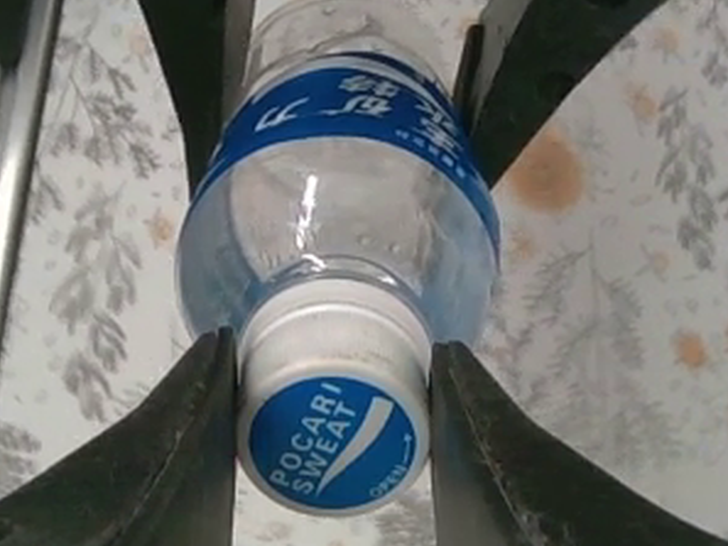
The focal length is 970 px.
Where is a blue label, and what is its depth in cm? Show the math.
Location: (332, 441)
Opposite edges: (263, 477), (403, 407)
Size in the image = sqrt((403 - 263)^2 + (477 - 407)^2) = 157 px
True size ≈ 2.4 cm
Distance from the camera = focal length * true size / size in the image = 970 * 2.4 / 157 = 14.8 cm
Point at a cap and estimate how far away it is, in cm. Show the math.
Location: (337, 351)
Opposite edges: (334, 277), (334, 515)
Size in the image = 515 - 277 = 238 px
True size ≈ 3.6 cm
Distance from the camera = focal length * true size / size in the image = 970 * 3.6 / 238 = 14.7 cm
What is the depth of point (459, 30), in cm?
52.6
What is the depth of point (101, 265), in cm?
44.5
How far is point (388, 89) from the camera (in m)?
0.187
